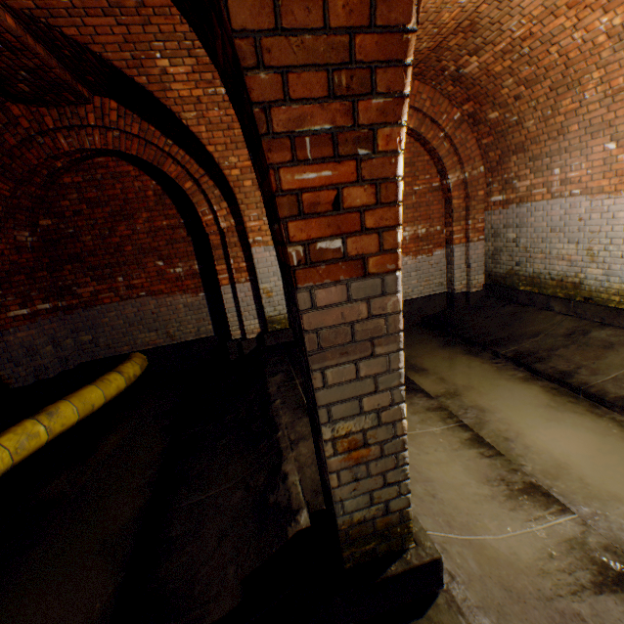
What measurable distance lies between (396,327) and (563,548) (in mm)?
2205

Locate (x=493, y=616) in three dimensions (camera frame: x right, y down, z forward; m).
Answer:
(0.95, 1.59, 1.63)

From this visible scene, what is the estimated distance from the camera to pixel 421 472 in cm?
277

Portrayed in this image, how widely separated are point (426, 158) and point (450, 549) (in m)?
6.75

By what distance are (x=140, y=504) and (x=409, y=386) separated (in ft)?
11.6

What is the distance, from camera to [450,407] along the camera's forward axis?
409cm

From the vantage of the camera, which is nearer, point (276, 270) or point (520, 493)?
point (520, 493)

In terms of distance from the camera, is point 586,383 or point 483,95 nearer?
point 586,383

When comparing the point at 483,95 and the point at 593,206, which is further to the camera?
the point at 483,95

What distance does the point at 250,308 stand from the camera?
6.02 meters

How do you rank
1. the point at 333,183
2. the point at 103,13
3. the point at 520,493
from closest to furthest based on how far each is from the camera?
the point at 333,183, the point at 520,493, the point at 103,13

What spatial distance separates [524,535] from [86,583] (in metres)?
3.44

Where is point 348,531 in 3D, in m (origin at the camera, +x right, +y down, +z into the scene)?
(0.19, 1.15, 1.65)

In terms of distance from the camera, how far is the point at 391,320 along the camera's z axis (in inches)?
55.1

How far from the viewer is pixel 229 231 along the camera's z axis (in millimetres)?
5616

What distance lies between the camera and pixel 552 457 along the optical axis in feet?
10.1

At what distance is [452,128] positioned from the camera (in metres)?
6.07

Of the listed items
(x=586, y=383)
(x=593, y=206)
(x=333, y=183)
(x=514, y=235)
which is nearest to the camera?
(x=333, y=183)

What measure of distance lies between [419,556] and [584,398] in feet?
11.6

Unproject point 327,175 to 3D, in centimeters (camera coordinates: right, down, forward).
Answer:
(6, -51, 116)

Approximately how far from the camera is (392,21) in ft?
3.41

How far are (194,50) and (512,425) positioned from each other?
5.70 meters

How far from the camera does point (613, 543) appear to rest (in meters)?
2.28
